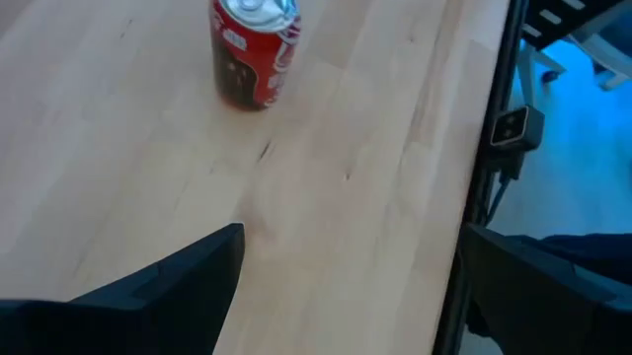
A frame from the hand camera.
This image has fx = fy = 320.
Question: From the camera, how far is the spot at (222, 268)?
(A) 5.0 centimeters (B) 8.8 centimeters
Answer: B

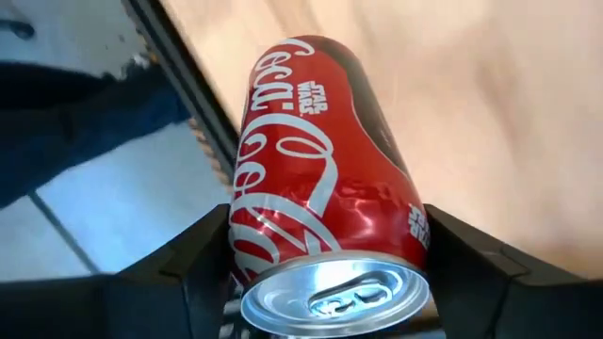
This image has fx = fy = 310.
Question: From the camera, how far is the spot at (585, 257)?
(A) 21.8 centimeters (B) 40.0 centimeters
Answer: A

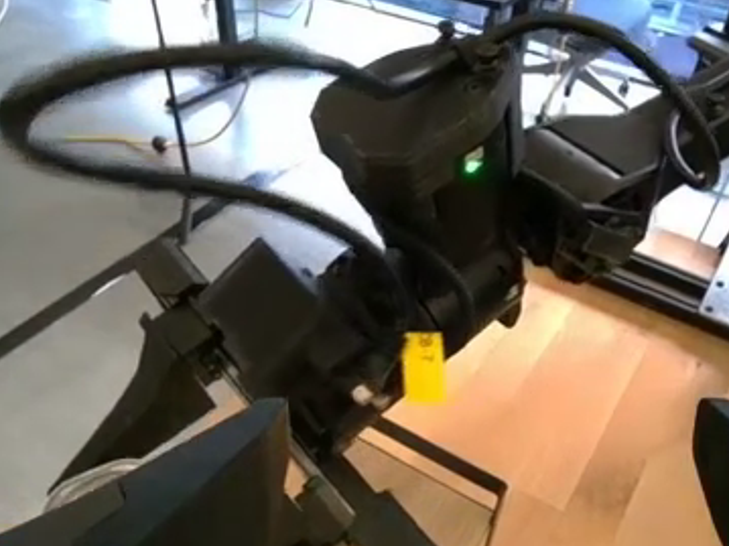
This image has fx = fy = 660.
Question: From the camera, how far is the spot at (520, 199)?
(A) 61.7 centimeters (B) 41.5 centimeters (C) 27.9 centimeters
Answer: C

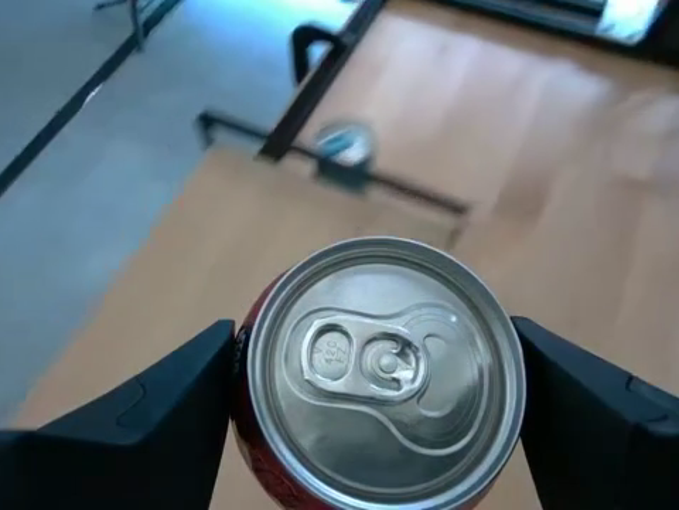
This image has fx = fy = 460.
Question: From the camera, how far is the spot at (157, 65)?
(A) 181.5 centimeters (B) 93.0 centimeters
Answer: A

